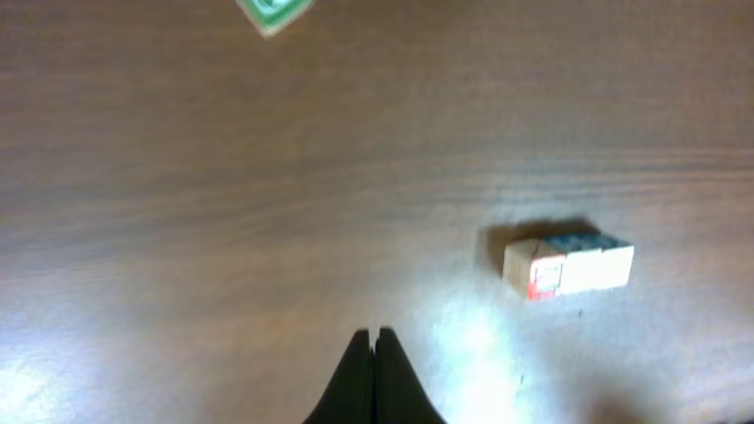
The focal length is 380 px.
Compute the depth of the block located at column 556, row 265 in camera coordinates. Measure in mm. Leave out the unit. 270
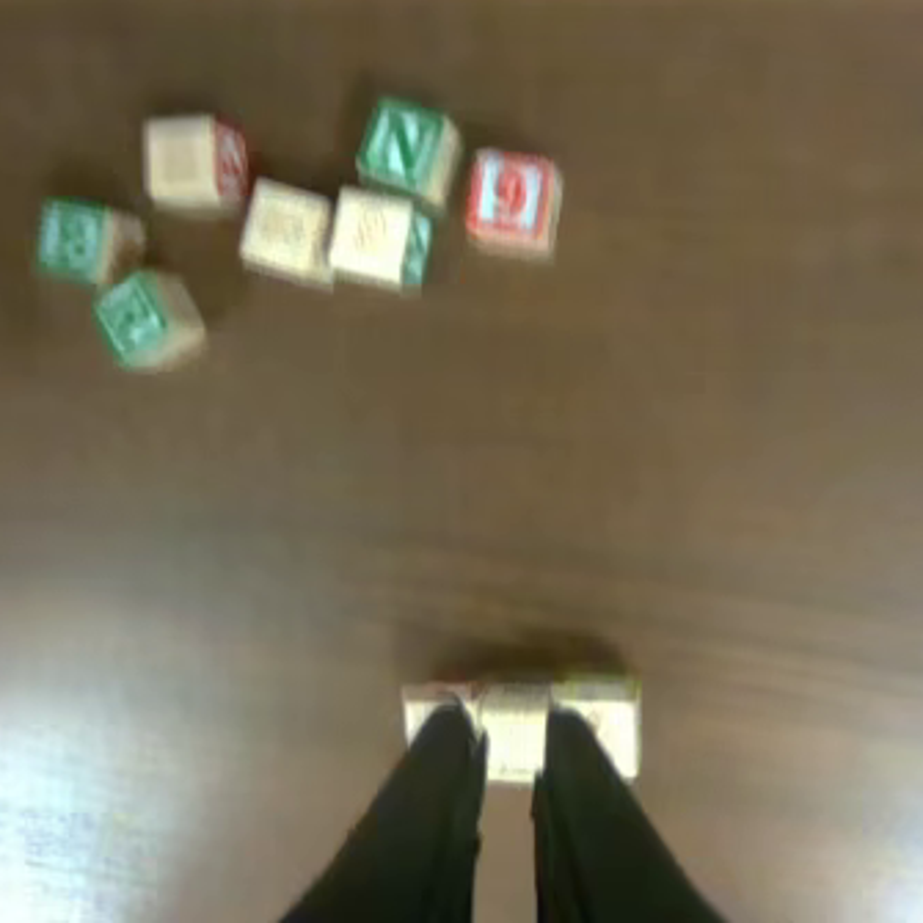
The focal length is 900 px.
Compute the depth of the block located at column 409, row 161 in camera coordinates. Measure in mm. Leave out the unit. 352
